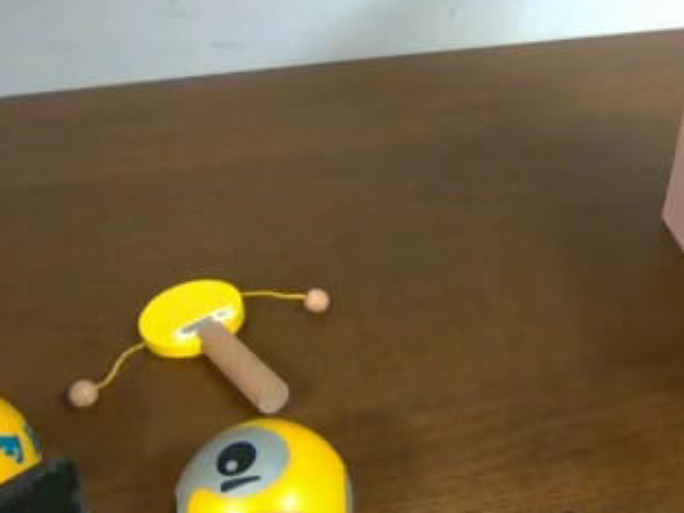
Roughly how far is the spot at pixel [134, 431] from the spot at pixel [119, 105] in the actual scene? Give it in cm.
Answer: Approx. 33.3 centimeters
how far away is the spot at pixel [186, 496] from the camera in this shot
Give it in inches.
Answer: Approx. 8.9 inches
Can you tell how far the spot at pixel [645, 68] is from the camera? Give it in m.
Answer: Approx. 0.550 meters
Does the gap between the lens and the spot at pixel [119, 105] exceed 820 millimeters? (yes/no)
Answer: No
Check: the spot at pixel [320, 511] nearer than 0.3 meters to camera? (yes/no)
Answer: Yes
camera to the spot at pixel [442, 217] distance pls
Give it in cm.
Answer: Approx. 41.5 centimeters
